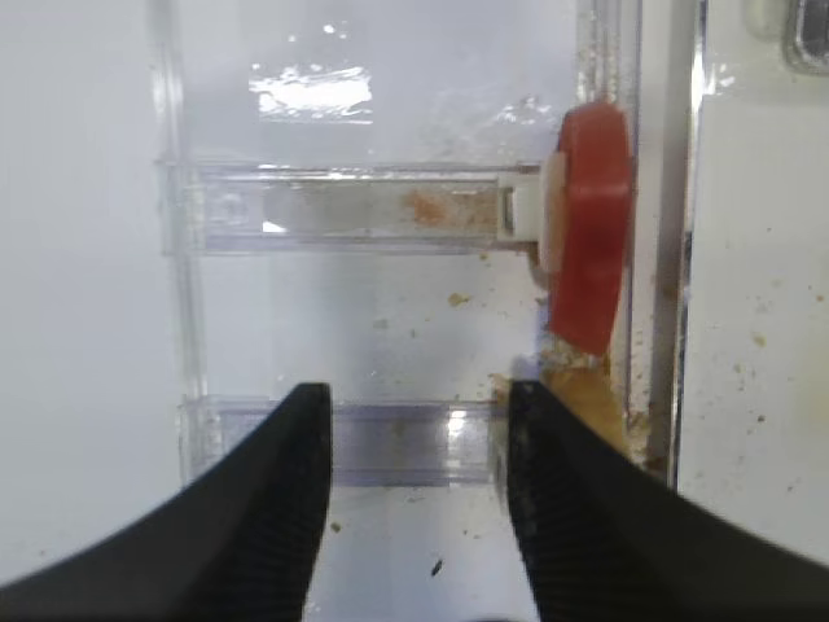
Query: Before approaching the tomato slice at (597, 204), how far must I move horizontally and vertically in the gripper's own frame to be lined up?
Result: To line the gripper up with the tomato slice at (597, 204) in its own frame, it should move 5.2 cm right and 2.4 cm up.
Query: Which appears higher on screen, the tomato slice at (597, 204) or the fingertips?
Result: In the picture, the tomato slice at (597, 204) appears higher than the fingertips.
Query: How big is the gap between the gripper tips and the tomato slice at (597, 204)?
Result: The tomato slice at (597, 204) is located 9.4 cm from the end effector's fingertips.
